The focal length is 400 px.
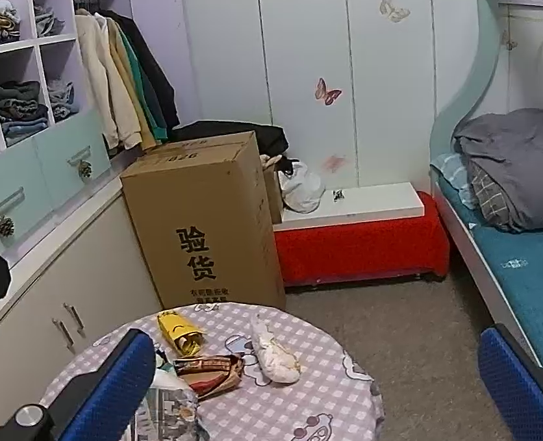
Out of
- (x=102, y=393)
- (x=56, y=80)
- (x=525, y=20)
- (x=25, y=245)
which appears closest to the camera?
(x=102, y=393)

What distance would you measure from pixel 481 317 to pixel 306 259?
82.8 centimetres

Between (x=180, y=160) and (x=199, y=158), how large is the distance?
0.072 m

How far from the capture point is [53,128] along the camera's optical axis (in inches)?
44.72

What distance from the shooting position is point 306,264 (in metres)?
1.817

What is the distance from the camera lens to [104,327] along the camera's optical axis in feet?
3.930

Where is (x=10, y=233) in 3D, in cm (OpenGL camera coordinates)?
(-70.0, -3.5, -90.5)

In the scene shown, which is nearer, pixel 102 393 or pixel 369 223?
pixel 102 393

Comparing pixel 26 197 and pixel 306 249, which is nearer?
pixel 26 197

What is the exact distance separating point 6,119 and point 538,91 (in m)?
2.251

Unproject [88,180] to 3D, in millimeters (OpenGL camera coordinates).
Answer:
(-650, 136, -1306)

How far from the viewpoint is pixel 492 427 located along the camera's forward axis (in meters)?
1.045

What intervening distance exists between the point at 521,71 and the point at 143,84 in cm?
176.4

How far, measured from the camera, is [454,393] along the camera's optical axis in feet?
4.016

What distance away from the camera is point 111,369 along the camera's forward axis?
9.2cm

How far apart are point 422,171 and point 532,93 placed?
2.387ft

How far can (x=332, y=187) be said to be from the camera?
2036 millimetres

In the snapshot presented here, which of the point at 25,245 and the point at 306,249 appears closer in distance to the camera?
the point at 25,245

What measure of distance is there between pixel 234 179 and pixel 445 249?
1039 millimetres

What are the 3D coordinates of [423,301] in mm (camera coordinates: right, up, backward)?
(683, -373, -1708)

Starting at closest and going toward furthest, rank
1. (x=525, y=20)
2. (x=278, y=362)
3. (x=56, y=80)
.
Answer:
(x=278, y=362), (x=56, y=80), (x=525, y=20)

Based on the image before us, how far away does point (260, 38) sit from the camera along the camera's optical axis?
1748 mm

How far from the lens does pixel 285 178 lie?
1.812 meters
